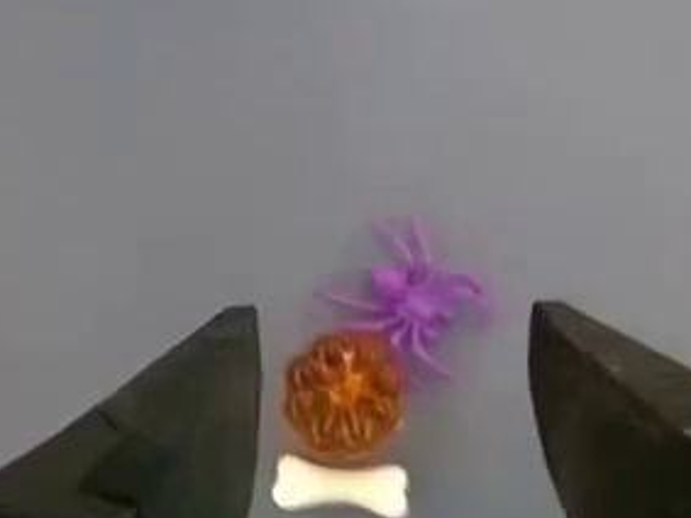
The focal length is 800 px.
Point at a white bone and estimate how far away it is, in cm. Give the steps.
Location: (308, 487)
Edge pixels: (275, 481), (406, 493)
Span in pixels = sqrt((406 - 275)**2 + (493 - 481)**2) = 132 px
Real span ~ 2.5 cm
Depth = focal length * real span / span in pixels = 800 * 2.5 / 132 = 15.2 cm
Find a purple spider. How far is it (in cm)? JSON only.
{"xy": [411, 306], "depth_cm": 16.2}
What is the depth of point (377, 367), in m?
0.153
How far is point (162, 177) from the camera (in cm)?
16.8
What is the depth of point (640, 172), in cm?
17.3
